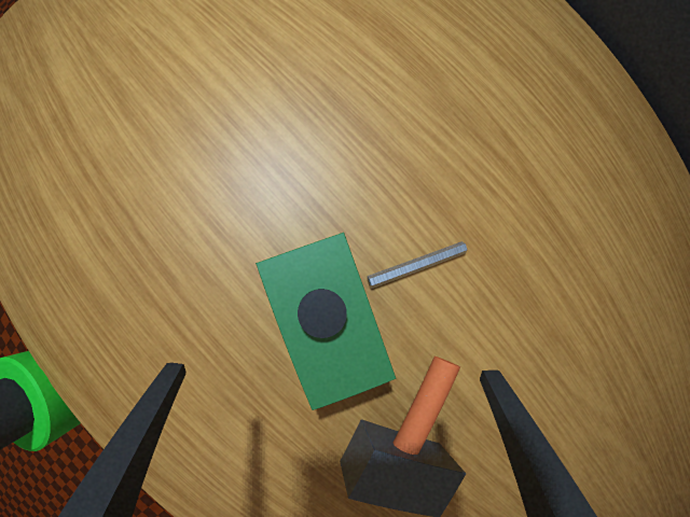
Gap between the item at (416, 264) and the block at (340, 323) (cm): 1.1
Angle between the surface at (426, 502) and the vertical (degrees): 90
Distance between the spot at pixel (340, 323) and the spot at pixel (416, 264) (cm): 8.5
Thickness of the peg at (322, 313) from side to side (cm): 2.8
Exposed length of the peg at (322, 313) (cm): 0.9
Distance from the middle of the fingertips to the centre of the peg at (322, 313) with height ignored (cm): 1.4
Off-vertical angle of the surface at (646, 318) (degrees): 90
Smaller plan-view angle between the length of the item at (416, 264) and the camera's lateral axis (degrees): 19
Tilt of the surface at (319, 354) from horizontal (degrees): 0
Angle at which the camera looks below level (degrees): 83
